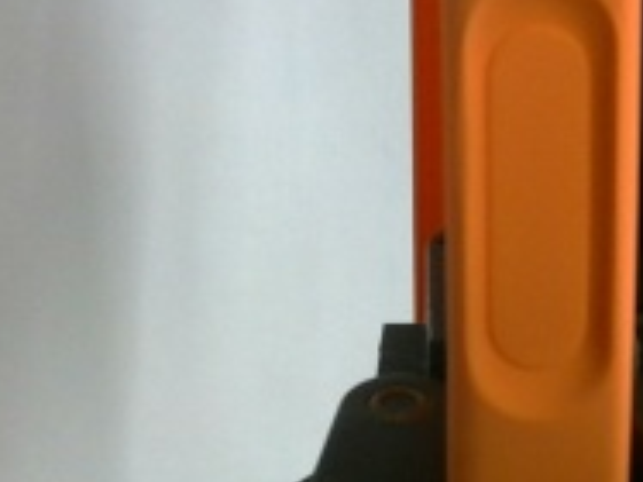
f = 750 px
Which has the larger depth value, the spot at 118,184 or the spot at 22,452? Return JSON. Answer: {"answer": "spot at 118,184"}
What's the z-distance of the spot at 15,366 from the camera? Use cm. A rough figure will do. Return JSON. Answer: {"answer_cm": 17}
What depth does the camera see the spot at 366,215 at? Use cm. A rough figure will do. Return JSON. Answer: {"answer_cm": 33}
